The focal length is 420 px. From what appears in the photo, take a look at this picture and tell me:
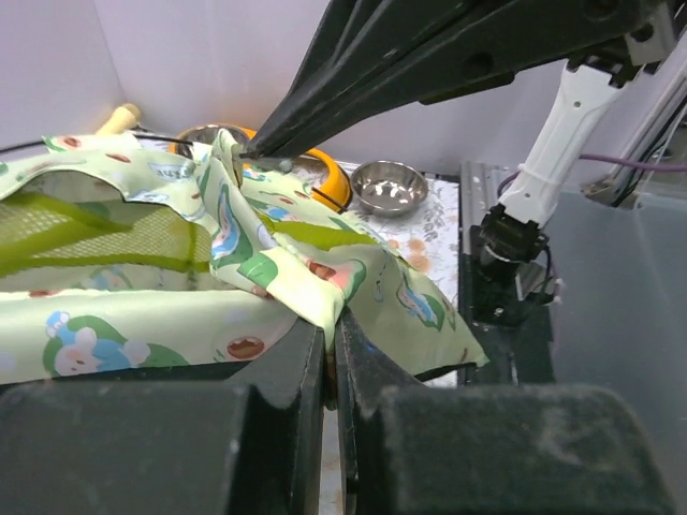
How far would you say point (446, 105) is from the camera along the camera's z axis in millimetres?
776

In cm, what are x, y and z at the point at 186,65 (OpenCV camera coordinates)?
(-29.1, -38.2, 81.6)

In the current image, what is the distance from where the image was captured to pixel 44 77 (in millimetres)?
709

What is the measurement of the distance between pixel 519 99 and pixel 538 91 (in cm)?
3.2

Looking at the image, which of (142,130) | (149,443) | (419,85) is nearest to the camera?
(149,443)

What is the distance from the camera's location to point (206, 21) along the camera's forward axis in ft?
2.43

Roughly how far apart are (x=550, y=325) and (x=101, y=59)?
3.115 ft

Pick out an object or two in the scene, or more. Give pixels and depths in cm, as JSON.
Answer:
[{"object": "loose steel bowl", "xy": [390, 186], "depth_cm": 79.8}]

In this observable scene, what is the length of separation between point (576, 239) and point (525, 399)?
827mm

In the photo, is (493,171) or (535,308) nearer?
(535,308)

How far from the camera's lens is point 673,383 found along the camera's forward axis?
1.866 ft

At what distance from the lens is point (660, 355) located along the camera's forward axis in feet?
1.96

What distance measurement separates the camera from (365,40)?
127 millimetres

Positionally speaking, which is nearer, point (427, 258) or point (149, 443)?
point (149, 443)

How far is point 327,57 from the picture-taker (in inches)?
6.46

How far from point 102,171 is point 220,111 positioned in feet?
2.50

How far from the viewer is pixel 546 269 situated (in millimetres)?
667

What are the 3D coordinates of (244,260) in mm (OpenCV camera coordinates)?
(-31, 0, 145)
